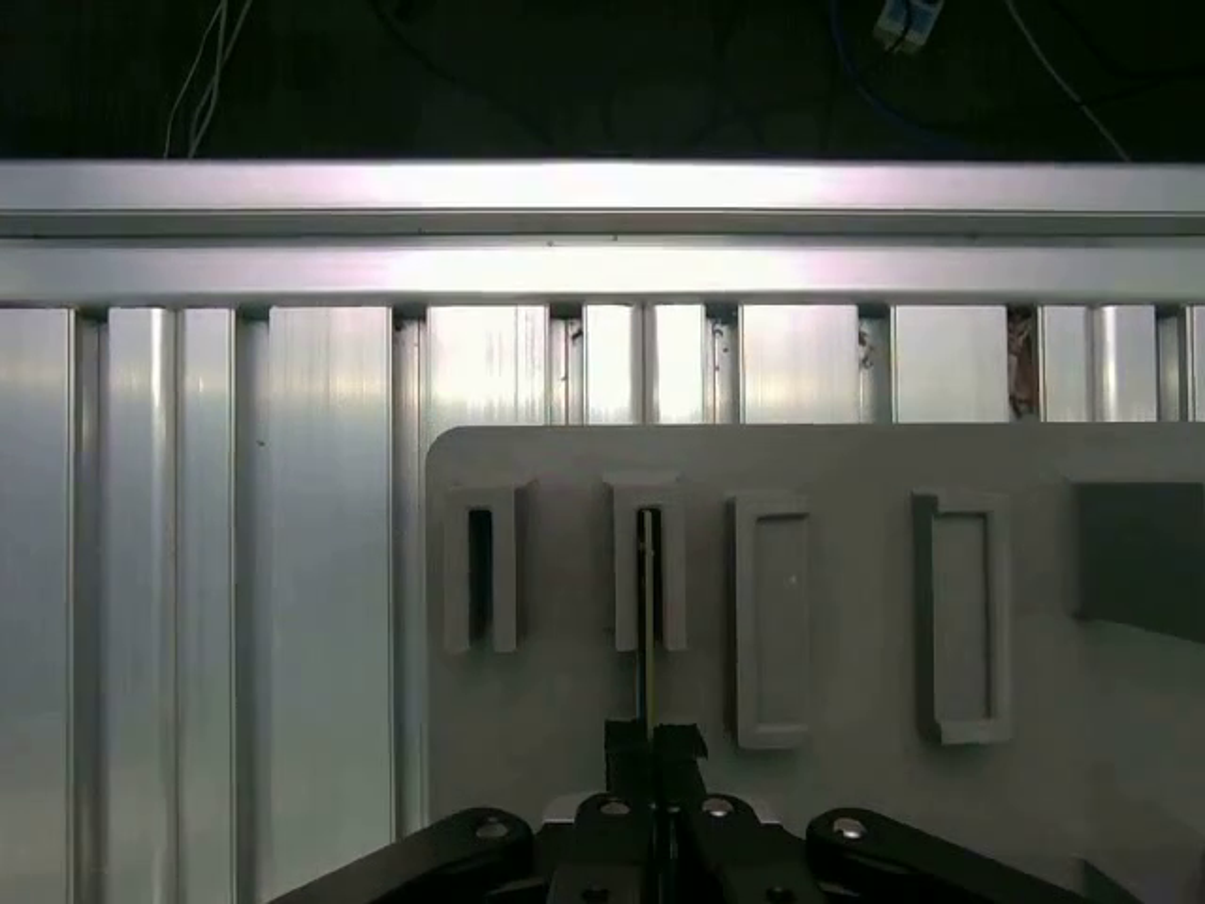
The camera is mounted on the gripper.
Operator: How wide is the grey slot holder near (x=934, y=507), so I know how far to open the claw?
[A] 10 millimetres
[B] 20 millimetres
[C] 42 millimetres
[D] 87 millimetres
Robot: [B]
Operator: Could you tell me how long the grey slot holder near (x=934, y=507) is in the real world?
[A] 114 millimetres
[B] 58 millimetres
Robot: [B]
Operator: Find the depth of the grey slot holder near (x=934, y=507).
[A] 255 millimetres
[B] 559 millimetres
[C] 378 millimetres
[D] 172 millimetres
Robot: [D]
